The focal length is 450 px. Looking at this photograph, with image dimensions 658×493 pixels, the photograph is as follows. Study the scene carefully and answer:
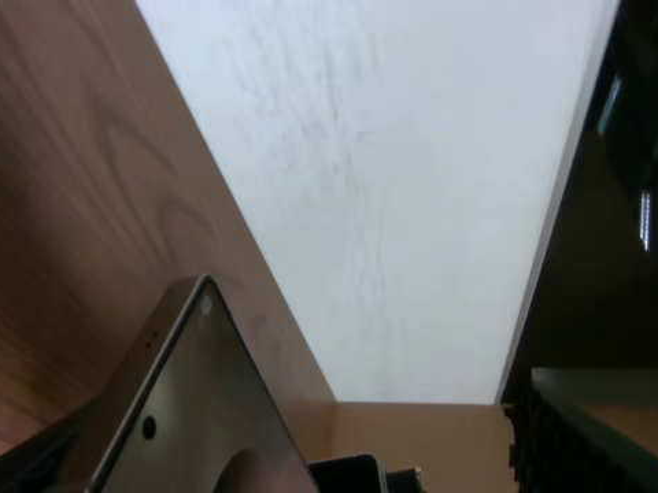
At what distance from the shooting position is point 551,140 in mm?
412

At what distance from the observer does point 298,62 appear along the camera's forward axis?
38.3cm

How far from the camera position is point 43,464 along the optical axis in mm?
65

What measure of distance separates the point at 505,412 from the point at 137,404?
985mm

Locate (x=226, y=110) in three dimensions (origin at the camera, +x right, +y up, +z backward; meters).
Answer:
(-0.098, 0.132, -0.434)

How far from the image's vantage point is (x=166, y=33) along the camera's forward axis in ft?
1.244

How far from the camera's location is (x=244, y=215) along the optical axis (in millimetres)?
561

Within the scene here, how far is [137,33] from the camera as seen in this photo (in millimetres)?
365

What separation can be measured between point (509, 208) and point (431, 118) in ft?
0.503

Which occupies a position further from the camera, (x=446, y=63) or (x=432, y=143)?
(x=432, y=143)

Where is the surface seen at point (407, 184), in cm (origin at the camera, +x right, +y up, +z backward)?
(8.6, 6.7, -48.0)

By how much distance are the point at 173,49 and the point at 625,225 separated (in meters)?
0.714

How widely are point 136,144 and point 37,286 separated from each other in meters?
0.143

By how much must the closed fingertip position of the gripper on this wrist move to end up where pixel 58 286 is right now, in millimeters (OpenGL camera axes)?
(-172, 8, -189)

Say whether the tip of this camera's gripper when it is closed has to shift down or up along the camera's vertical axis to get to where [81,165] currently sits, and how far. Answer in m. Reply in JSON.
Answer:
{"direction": "up", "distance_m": 0.089}

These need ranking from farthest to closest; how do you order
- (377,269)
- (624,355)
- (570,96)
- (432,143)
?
(624,355), (377,269), (432,143), (570,96)

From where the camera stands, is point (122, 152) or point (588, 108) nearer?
point (122, 152)

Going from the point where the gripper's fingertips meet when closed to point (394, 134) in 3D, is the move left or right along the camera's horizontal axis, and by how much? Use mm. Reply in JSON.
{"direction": "right", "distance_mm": 61}

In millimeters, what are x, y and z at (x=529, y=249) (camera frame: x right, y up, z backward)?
(248, -4, -540)

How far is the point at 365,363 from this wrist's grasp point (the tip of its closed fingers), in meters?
0.810

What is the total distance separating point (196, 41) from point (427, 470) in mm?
857

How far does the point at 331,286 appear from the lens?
26.22 inches

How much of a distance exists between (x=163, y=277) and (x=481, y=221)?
13.64 inches

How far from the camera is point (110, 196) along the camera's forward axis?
332mm

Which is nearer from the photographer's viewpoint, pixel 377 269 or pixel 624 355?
pixel 377 269

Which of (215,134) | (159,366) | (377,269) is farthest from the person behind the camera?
(377,269)

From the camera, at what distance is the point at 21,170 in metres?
0.260
